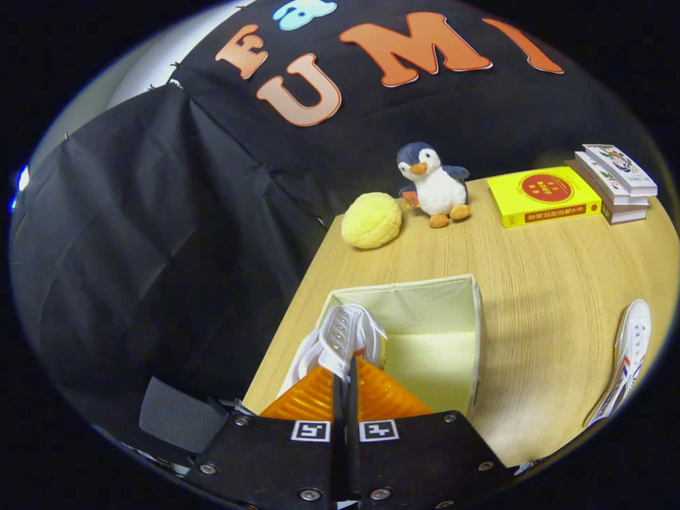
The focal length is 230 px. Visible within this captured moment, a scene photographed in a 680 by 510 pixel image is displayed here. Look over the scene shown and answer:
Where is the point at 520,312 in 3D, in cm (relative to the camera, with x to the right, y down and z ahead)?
(28.4, 9.9, 27.4)

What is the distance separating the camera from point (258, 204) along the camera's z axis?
0.95 m

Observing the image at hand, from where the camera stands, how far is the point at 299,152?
88.0cm

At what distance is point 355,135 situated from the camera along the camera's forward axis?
718mm

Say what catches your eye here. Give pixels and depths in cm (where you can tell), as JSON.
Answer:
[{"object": "white sneaker", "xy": [340, 340]}, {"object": "open pale-yellow fabric storage box", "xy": [443, 301], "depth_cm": 24.9}, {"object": "penguin toy", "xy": [436, 185], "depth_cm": 48.6}, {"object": "yellow round plush", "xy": [372, 221], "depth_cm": 54.5}, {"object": "yellow book", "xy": [543, 196]}]

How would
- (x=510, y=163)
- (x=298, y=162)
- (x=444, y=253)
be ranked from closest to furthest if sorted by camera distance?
(x=444, y=253) → (x=510, y=163) → (x=298, y=162)

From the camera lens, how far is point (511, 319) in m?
0.28

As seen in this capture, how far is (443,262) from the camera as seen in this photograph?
1.478 feet

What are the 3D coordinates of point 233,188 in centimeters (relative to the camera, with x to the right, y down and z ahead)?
(-46.4, -33.5, 90.5)

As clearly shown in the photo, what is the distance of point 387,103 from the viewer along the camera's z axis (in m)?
0.56

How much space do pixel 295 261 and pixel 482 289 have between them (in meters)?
0.83

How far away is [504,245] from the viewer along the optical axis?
1.253 feet

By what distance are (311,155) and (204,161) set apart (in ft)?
1.59

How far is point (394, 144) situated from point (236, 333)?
104.9cm

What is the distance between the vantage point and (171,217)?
0.73 metres

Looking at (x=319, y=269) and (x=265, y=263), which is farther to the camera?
(x=265, y=263)

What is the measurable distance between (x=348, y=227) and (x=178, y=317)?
2.439 ft

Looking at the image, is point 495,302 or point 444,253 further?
point 444,253
